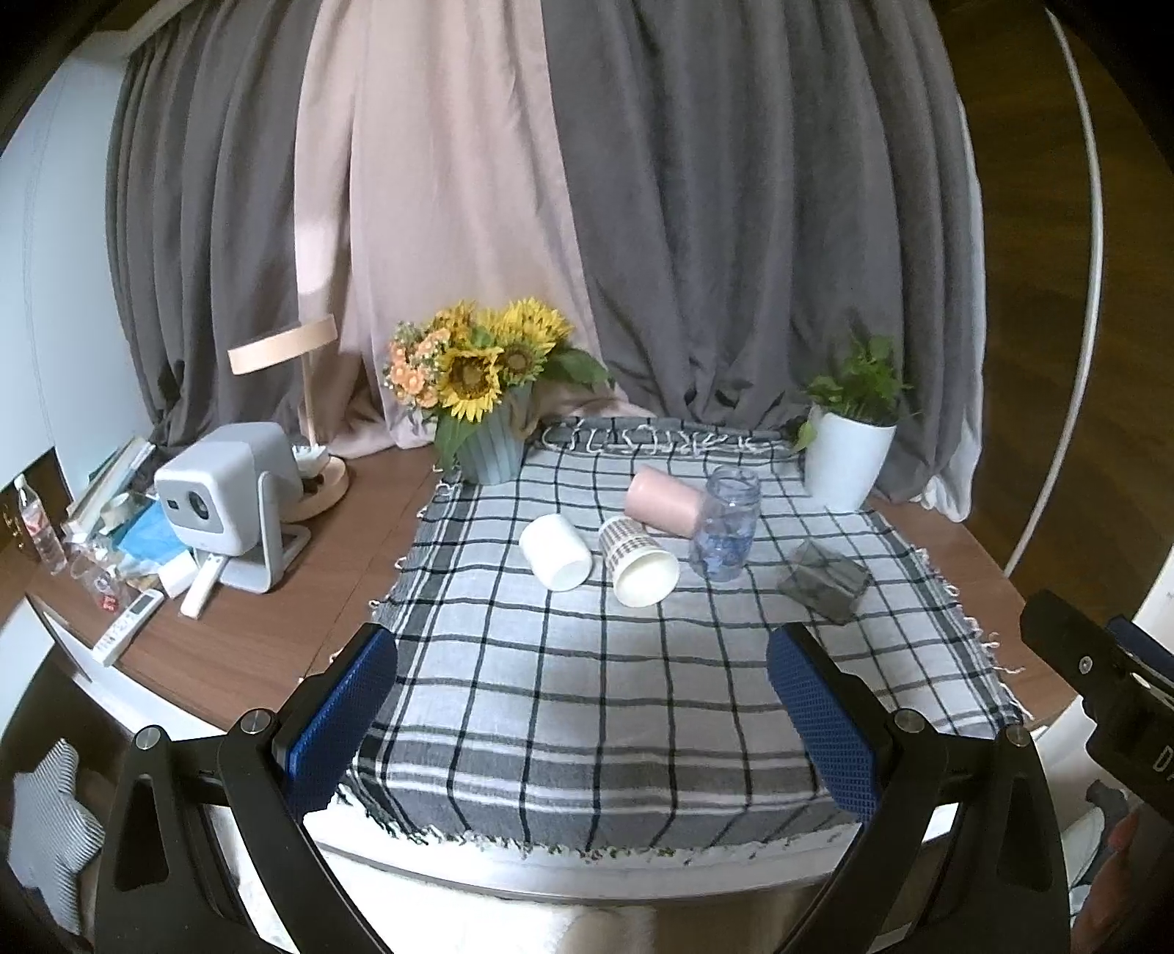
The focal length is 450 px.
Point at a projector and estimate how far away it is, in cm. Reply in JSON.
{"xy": [227, 505], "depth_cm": 38.6}
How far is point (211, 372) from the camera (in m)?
0.719
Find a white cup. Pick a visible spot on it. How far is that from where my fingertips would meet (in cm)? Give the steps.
Where the fingertips would meet: pixel (581, 615), depth: about 13.1 cm
White cup: pixel (555, 551), depth: about 47.0 cm
Forward = object depth - fingertip depth = 47.0 - 13.1 = 33.9 cm
Right of the fingertips: about -2.8 cm
Down from the fingertips: about 2.1 cm
Total distance = sqrt(forward^2 + right^2 + down^2) = sqrt(33.9^2 + (-2.8)^2 + 2.1^2) = 34.1 cm
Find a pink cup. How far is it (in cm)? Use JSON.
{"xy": [662, 500], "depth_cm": 55.7}
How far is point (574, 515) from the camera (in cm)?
61.7
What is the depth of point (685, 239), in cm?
58.8
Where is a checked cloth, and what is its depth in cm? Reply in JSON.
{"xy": [587, 682], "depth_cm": 38.6}
